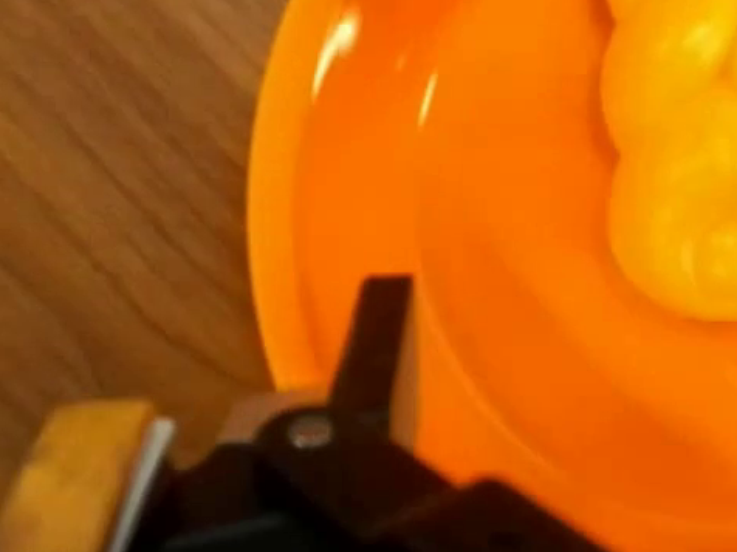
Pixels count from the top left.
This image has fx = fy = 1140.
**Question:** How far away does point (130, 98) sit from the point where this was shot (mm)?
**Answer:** 217 mm.

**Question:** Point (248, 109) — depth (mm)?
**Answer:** 214 mm.

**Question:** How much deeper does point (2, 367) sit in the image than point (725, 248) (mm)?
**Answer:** 50 mm.

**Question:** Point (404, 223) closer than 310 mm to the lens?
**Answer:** Yes.

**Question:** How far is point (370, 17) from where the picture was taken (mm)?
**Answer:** 179 mm.

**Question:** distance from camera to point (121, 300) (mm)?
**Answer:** 223 mm.

